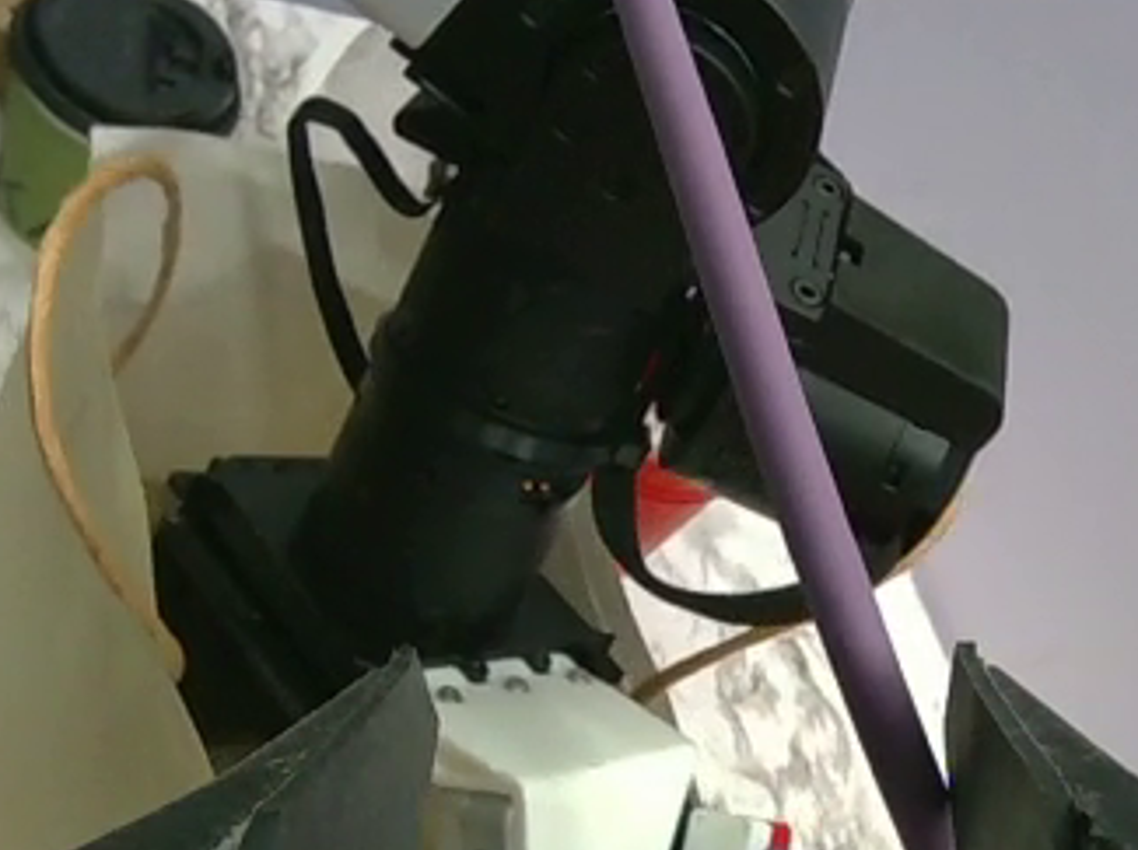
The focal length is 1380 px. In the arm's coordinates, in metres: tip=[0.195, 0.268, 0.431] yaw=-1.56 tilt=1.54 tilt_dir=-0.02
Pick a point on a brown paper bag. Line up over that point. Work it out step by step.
Brown paper bag: at (57, 736)
Spot straight below the gripper: (685, 696)
Offset right in the picture ~ -0.027 m
Offset up in the picture ~ 0.092 m (measured parallel to the ground, though from here the point appears below the landing spot)
Picture right, in the arm's axes = (cos(yaw), sin(yaw)) = (cos(-1.56), sin(-1.56)) = (0.011, -1.000)
Picture up, in the arm's axes = (-sin(yaw), cos(yaw)) = (1.000, 0.011)
Move = offset right * picture right + offset up * picture up = -0.027 * (0.011, -1.000) + 0.092 * (1.000, 0.011) = (0.092, 0.028) m
Target = tip + move = (0.195, 0.268) + (0.092, 0.028) = (0.287, 0.296) m
Distance to move = sqrt(0.092**2 + 0.028**2) = 0.096 m
Already lined up (within 0.02 m)? 0.096 >= 0.02, so no
